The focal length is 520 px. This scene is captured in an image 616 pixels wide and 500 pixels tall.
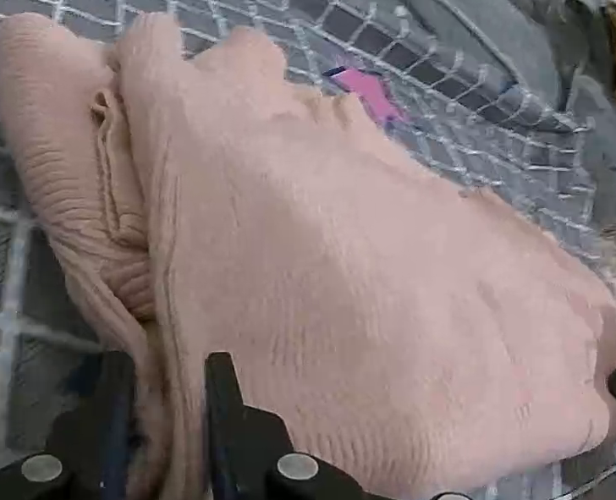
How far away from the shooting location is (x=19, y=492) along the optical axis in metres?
0.06

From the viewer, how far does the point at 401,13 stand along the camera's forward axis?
558mm

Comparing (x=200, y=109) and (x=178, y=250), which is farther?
(x=200, y=109)

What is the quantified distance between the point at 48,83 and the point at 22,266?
6.6cm

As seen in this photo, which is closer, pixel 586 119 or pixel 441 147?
pixel 441 147

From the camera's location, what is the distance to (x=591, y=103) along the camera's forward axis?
0.71 meters

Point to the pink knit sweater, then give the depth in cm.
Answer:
[310, 241], 16.6 cm

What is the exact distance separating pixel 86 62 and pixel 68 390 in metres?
0.12

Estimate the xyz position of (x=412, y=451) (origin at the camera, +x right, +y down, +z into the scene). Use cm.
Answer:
(3.3, 5.8, 14.5)

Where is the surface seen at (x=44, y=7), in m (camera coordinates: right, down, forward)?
(-0.150, -0.148, 0.259)

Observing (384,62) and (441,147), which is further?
(384,62)

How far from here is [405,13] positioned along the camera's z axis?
562 millimetres

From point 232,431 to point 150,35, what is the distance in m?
0.18

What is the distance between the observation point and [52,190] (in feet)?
0.46

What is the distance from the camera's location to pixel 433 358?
0.569 feet

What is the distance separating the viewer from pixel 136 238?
5.58 inches

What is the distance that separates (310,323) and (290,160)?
0.07m

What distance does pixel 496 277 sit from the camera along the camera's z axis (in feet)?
0.88
